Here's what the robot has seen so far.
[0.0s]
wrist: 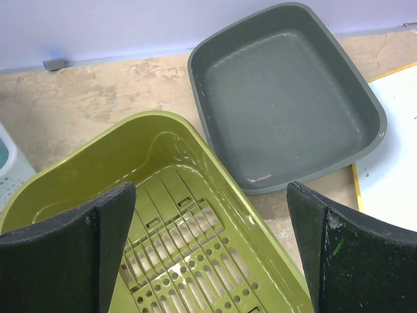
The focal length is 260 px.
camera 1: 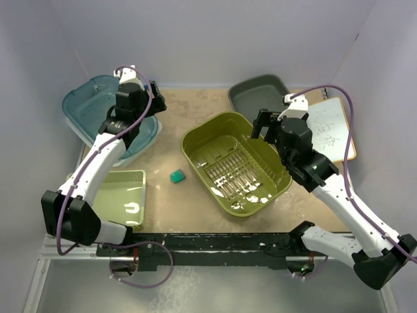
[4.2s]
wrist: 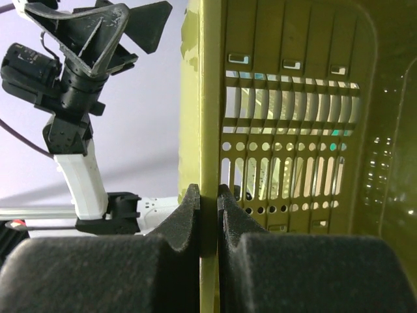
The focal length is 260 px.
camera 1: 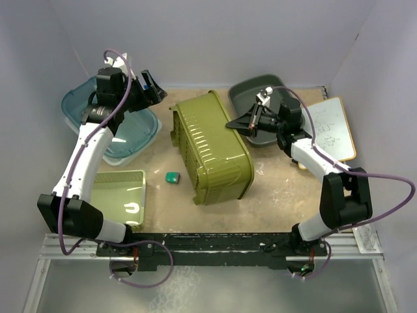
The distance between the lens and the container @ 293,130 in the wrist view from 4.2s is 286 mm.
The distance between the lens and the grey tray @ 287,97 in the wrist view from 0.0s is 479 mm.
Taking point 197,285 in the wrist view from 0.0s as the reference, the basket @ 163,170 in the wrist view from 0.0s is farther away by 63 mm.
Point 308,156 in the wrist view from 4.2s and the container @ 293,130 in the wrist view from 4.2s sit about 38 mm from each other.
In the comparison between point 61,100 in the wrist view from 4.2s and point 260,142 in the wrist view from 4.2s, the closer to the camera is point 260,142 in the wrist view from 4.2s.
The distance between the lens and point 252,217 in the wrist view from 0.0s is 271 mm.
